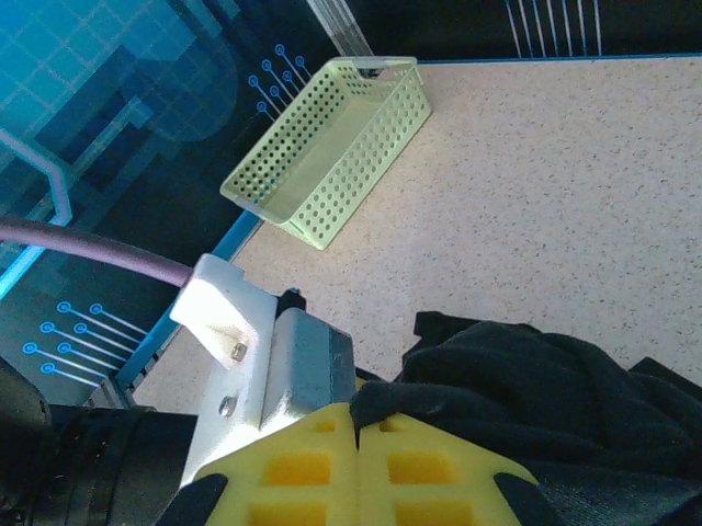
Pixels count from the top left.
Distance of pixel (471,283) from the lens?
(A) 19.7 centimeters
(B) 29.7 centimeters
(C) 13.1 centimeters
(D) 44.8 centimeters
(D) 44.8 centimeters
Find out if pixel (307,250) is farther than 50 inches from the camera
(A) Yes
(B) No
(B) No
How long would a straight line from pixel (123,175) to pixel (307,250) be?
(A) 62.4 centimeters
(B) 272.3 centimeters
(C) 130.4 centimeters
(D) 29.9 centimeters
(D) 29.9 centimeters
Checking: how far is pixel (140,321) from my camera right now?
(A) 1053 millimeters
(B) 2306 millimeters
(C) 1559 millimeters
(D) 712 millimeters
(D) 712 millimeters
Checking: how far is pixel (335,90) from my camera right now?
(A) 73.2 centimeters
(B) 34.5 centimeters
(A) 73.2 centimeters
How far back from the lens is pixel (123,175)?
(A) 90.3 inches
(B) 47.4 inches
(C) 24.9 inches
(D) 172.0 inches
(C) 24.9 inches
